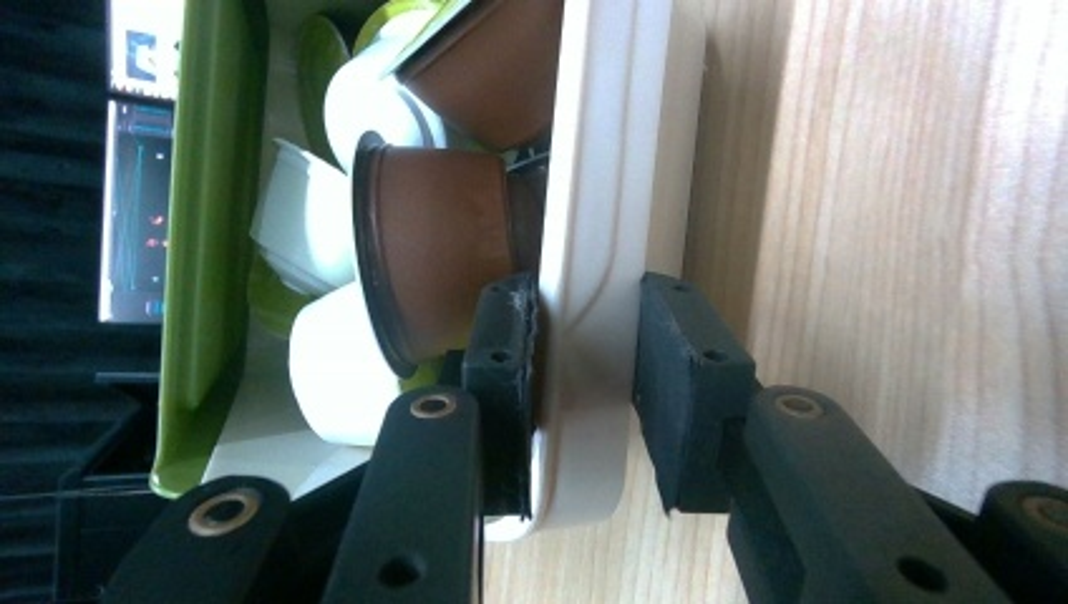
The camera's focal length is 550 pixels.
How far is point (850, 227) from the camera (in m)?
0.111
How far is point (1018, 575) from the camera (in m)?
0.054
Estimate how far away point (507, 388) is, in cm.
7.4
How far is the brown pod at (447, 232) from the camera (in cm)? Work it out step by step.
Physical span: about 3.5 cm
Opposite edges: (447, 152), (447, 348)
Span in pixels = 348 - 152 = 196 px
Distance = focal length * physical span / span in pixels = 550 * 3.5 / 196 = 9.8 cm
